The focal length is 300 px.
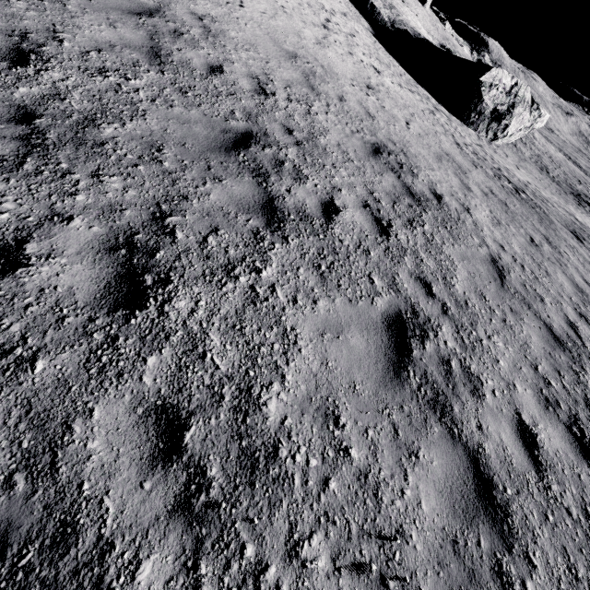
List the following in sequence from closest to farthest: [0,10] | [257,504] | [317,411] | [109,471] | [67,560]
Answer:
1. [67,560]
2. [109,471]
3. [257,504]
4. [317,411]
5. [0,10]

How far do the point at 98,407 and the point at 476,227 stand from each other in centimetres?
831

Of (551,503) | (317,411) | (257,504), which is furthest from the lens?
(551,503)

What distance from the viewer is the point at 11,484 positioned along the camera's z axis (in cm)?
175

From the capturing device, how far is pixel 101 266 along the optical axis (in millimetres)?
2764

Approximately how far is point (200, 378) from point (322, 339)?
4.46ft

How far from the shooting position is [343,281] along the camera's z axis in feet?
13.1

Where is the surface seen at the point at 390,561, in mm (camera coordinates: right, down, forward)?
(738, 2064, 2281)

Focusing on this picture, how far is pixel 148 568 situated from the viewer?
1.77m

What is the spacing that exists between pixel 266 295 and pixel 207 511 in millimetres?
1984

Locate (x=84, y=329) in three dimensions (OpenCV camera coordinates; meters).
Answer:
(-1.71, 0.28, 2.39)

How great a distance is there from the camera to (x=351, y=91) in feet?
31.6

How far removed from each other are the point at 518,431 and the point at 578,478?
0.85 m

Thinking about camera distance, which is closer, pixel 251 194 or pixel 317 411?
pixel 317 411

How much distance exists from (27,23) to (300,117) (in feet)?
15.4

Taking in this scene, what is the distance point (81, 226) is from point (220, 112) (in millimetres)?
3640

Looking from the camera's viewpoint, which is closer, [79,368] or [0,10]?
[79,368]

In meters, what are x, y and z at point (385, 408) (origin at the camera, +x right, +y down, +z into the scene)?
(0.95, 1.19, 3.09)

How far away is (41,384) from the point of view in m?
2.08

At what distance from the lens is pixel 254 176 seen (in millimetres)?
4566

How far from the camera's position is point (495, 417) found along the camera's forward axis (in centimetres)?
363

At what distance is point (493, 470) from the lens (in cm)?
315
